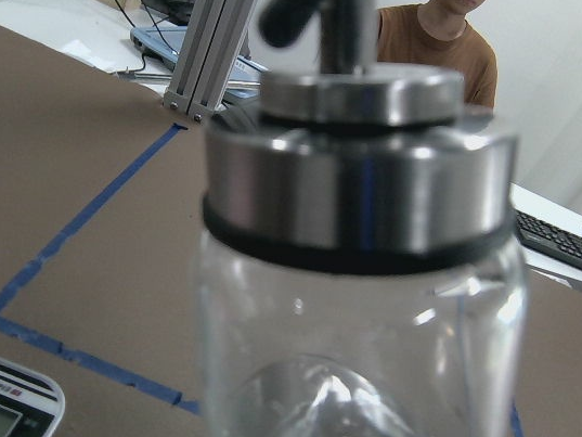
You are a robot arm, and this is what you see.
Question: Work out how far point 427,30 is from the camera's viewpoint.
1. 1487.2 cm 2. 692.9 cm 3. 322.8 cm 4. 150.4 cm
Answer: 4

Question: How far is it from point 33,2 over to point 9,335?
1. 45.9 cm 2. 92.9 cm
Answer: 2

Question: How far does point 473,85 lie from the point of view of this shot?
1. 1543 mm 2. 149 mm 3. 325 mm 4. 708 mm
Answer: 1

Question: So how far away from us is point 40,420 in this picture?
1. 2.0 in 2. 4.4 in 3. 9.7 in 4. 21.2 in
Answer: 3

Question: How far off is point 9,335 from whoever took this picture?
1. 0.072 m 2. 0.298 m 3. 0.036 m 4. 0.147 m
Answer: 2

